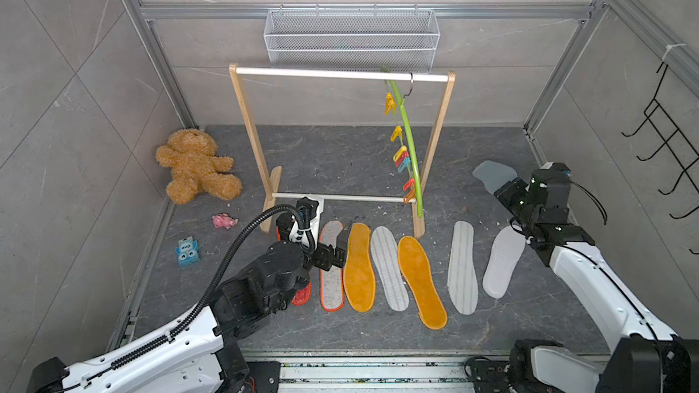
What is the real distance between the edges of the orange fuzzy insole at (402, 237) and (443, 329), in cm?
23.5
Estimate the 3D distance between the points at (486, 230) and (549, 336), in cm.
27.9
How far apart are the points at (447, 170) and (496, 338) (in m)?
0.48
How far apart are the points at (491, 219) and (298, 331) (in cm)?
59.8
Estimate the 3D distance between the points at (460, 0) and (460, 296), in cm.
75.5
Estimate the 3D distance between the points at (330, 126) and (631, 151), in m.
0.84
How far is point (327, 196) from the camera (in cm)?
105.0
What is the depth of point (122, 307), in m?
0.90
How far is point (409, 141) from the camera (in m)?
0.73
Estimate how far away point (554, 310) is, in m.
0.85
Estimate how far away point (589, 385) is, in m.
0.50
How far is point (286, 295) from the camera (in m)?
0.57
